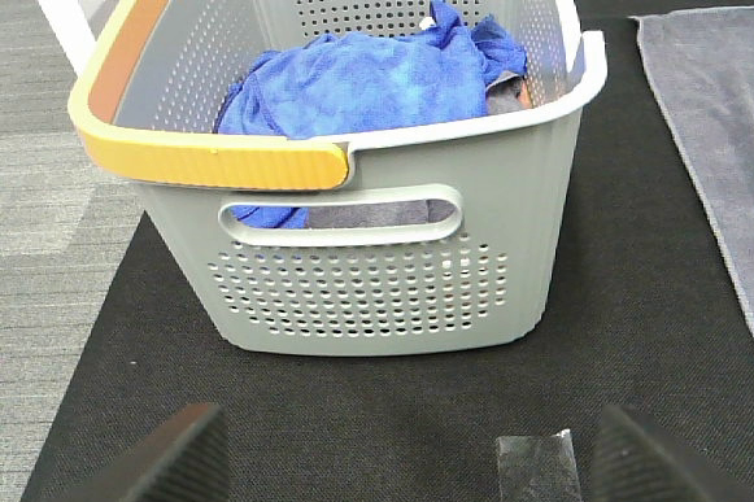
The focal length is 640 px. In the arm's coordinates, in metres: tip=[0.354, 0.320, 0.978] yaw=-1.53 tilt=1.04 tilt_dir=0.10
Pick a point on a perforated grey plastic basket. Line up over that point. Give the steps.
Perforated grey plastic basket: at (378, 287)
Going straight down, the gripper lands: below the image
Error right in the image ≈ -0.034 m
Error up in the image ≈ 0.176 m
Image right, in the arm's axes = (cos(yaw), sin(yaw)) = (cos(-1.53), sin(-1.53)) = (0.041, -0.999)
Image up, in the arm's axes = (-sin(yaw), cos(yaw)) = (0.999, 0.041)
Move = error right × image right + error up × image up = -0.034 × (0.041, -0.999) + 0.176 × (0.999, 0.041) = (0.174, 0.041) m
Target = tip + move = (0.354, 0.320) + (0.174, 0.041) = (0.528, 0.361) m
Length of the move = √(0.174² + 0.041²) = 0.179 m
Already lined up (within 0.02 m)? 0.179 ≥ 0.02, so no
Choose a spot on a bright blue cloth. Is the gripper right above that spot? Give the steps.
Bright blue cloth: at (365, 78)
Going straight down, the gripper lands: below the image
Error right in the image ≈ -0.050 m
Error up in the image ≈ 0.375 m
Image right, in the arm's axes = (cos(yaw), sin(yaw)) = (cos(-1.53), sin(-1.53)) = (0.041, -0.999)
Image up, in the arm's axes = (-sin(yaw), cos(yaw)) = (0.999, 0.041)
Move = error right × image right + error up × image up = -0.050 × (0.041, -0.999) + 0.375 × (0.999, 0.041) = (0.373, 0.065) m
Target = tip + move = (0.354, 0.320) + (0.373, 0.065) = (0.727, 0.385) m
Length of the move = √(0.373² + 0.065²) = 0.379 m
Lined up (within 0.02 m)? 0.379 ≥ 0.02, so no
